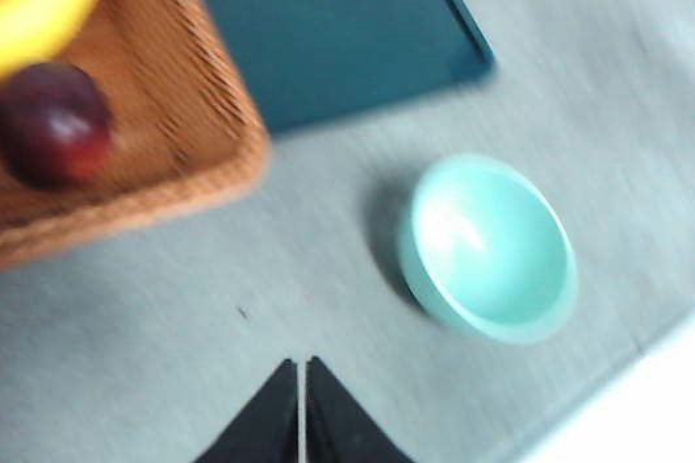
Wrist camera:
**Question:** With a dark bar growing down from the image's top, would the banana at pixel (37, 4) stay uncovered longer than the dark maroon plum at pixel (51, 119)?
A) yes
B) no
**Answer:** B

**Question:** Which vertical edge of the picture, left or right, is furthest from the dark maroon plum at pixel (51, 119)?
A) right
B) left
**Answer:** A

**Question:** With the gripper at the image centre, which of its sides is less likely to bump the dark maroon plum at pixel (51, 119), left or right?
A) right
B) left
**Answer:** A

